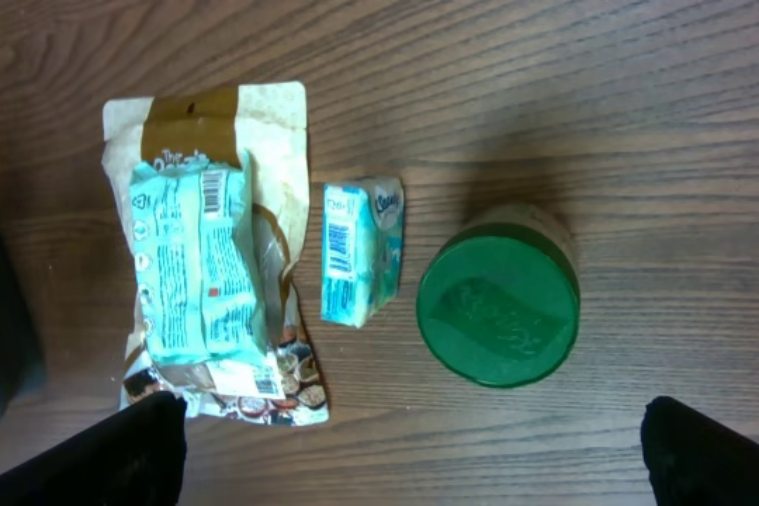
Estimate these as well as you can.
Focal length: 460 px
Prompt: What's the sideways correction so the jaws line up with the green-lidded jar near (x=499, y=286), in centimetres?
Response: right by 2.9 centimetres

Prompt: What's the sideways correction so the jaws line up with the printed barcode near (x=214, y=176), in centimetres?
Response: left by 12.4 centimetres

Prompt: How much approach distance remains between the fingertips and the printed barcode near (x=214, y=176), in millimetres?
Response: 187 millimetres

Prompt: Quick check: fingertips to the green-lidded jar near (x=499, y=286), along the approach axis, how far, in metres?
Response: 0.085 metres

